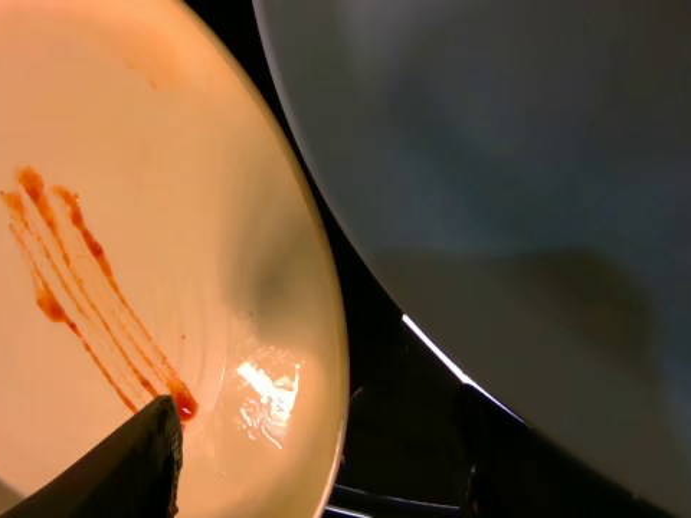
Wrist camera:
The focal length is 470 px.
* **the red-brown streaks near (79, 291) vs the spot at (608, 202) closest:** The spot at (608, 202).
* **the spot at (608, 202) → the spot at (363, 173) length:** 4 cm.
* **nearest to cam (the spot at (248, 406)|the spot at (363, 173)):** The spot at (363, 173).
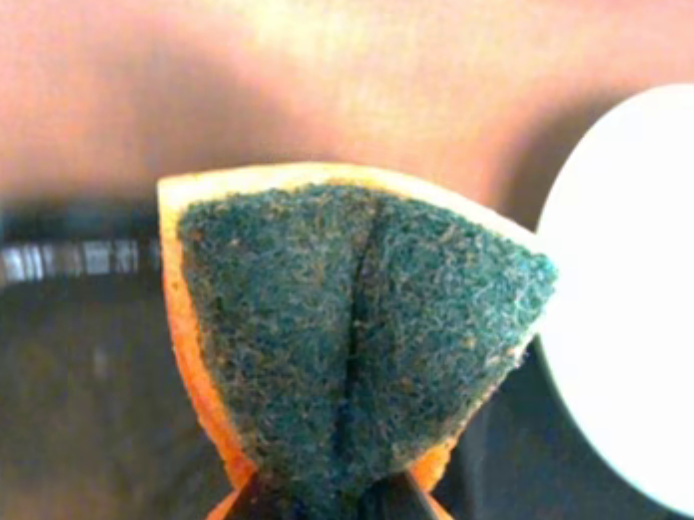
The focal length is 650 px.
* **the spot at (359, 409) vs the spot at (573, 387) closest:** The spot at (359, 409).
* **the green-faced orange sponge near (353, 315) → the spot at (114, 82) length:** 26 cm.
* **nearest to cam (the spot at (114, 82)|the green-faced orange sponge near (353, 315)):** The green-faced orange sponge near (353, 315).
